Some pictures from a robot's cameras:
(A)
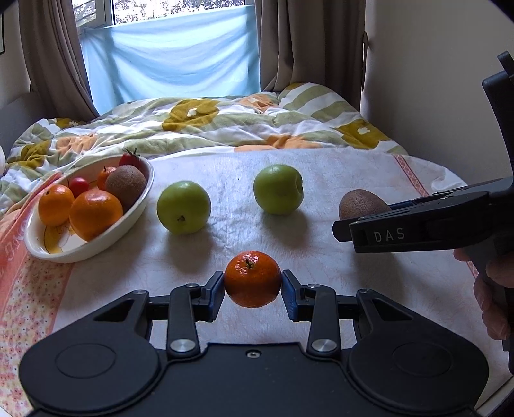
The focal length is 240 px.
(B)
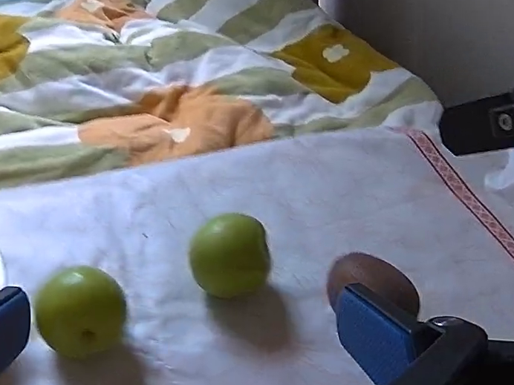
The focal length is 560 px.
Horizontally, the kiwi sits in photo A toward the right.
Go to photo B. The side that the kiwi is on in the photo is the right.
